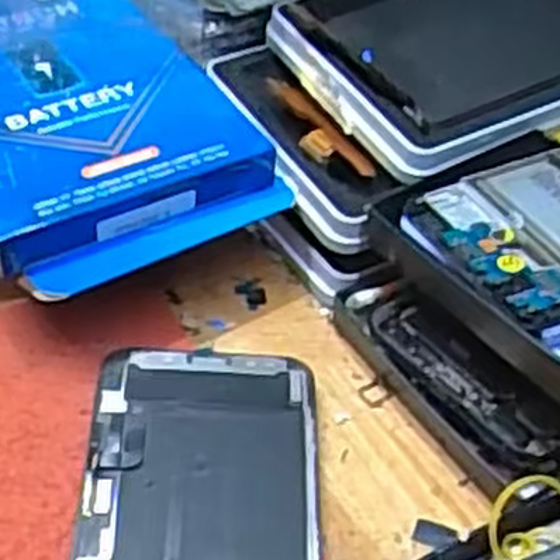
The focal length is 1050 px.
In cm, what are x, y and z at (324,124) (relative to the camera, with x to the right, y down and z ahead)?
(1.6, -5.5, 37.3)

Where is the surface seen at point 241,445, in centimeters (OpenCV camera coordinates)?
(-1.2, 5.0, 31.7)

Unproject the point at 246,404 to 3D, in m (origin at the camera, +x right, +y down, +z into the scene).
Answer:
(-0.010, 0.039, 0.329)

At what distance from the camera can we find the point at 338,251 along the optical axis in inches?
13.82

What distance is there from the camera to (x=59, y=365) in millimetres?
337

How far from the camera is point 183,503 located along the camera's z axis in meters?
0.30

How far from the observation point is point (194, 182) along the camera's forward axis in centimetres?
34.4

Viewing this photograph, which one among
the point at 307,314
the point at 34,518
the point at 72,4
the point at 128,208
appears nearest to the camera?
the point at 34,518

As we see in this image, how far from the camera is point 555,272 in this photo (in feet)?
1.01

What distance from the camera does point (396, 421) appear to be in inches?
13.20

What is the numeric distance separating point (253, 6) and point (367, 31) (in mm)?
45

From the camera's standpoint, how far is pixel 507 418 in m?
0.31

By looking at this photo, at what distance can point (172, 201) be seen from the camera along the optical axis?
13.37 inches

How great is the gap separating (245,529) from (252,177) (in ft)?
0.40

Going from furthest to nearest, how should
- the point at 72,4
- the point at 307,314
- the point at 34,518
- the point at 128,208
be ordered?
the point at 72,4 > the point at 307,314 > the point at 128,208 > the point at 34,518

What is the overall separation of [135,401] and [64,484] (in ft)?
0.12

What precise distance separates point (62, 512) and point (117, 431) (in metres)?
0.03

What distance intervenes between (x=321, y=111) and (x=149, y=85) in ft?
0.20

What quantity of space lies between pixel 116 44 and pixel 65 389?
0.431ft

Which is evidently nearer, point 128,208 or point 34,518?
point 34,518

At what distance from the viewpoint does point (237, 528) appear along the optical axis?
297mm

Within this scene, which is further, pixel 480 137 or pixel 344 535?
pixel 480 137

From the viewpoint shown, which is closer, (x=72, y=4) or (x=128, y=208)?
(x=128, y=208)
